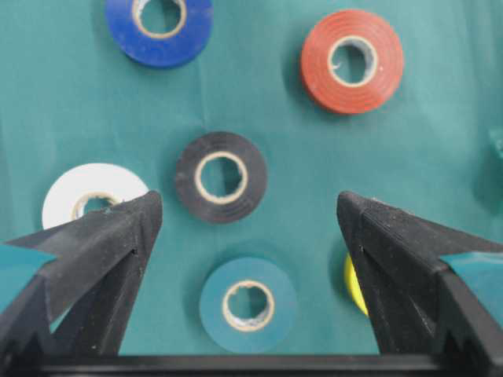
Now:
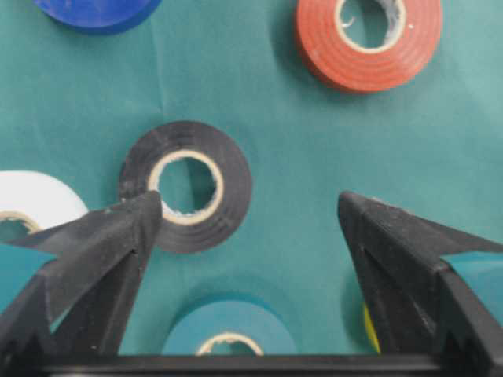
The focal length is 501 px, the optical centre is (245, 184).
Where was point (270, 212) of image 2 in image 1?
[279, 197]
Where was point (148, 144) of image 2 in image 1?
[196, 147]
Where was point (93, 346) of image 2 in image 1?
on the gripper
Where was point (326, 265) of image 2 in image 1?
[318, 237]
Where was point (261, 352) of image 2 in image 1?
[271, 295]
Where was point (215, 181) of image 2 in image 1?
[241, 174]
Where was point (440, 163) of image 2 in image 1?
[402, 165]
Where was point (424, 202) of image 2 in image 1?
[390, 193]
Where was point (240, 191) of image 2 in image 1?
[258, 181]
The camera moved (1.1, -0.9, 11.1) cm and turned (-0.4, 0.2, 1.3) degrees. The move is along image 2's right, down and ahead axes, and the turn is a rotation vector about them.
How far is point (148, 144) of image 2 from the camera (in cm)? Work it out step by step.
Match in image 1: (196, 147)
Lens distortion: small
Without the rotation = (196, 147) rotated by (0.4, -0.2, -1.3) degrees = (193, 145)
Shift in x = 193 - 148 = 45 px
Pixels from centre = 193 - 245 = -52 px
Depth = (focal length · move right - pixels from centre · move ahead) / shift = (501 · 1.1 - (-52) · 11.1) / 45 = (551.1 - (-577.2)) / 45 = 1128.3 / 45 = 25.1 cm
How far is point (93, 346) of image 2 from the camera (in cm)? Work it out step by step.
Match in image 1: it moves with the camera, so can't triangulate
Estimated depth ≈ 12.3 cm
